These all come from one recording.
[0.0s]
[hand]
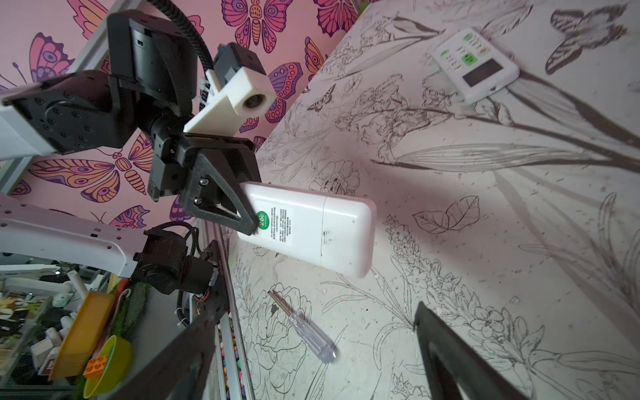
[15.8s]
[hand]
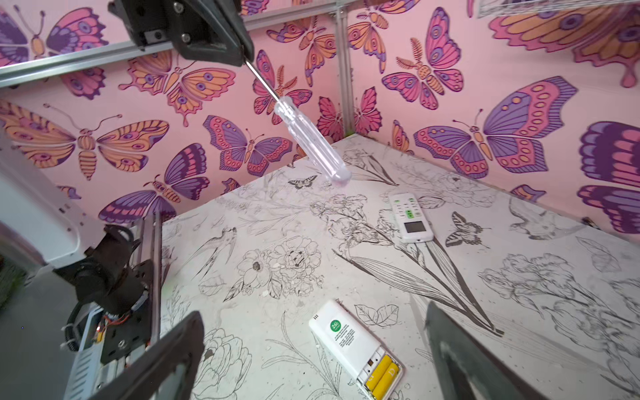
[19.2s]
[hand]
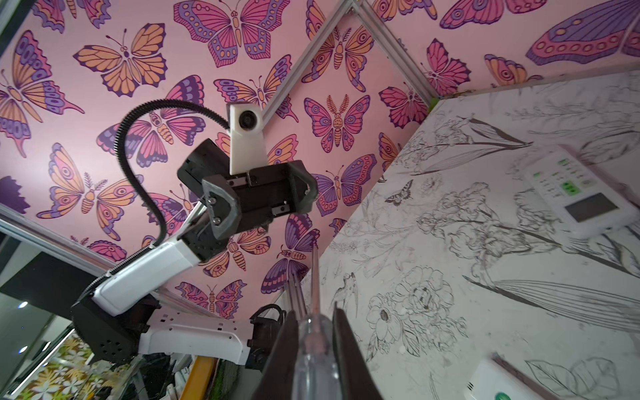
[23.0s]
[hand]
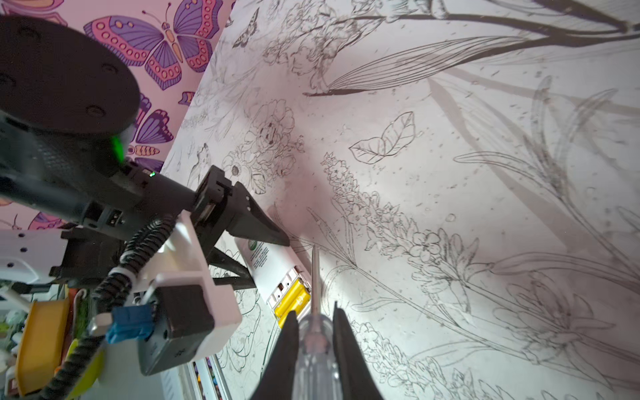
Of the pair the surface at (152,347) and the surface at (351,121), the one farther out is the surface at (351,121).
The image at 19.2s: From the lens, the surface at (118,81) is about 586 mm away.
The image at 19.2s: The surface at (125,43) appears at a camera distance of 571 mm.
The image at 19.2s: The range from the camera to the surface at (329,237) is 813 mm.
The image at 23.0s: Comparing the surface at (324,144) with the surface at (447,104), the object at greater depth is the surface at (324,144).
